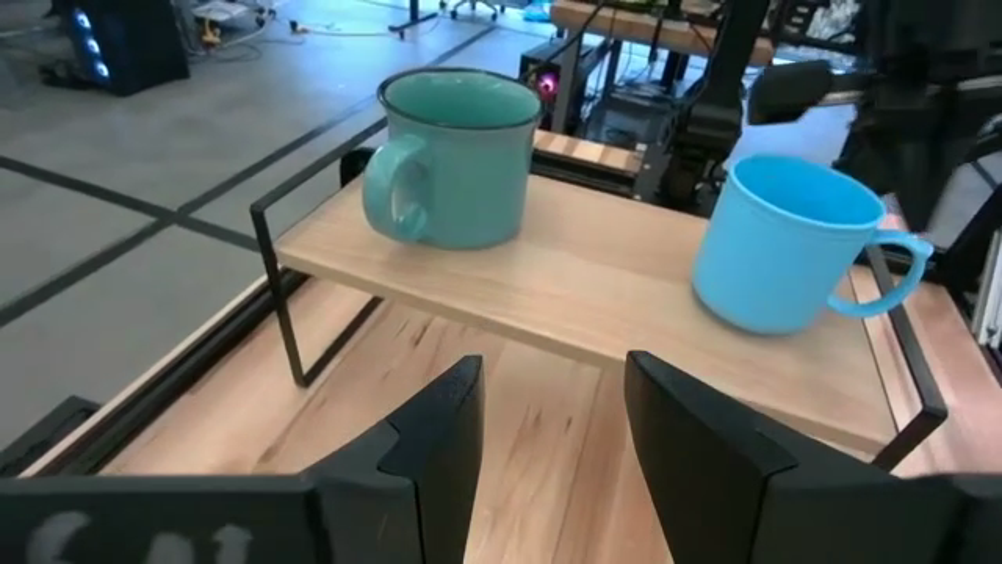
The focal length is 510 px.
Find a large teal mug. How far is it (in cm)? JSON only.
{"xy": [446, 173], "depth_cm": 32.4}
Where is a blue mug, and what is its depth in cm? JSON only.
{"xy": [794, 221], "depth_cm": 27.3}
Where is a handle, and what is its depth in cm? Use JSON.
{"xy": [395, 210], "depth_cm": 32.1}
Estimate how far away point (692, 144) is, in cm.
65.6
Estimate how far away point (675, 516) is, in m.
0.08
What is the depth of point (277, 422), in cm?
41.5
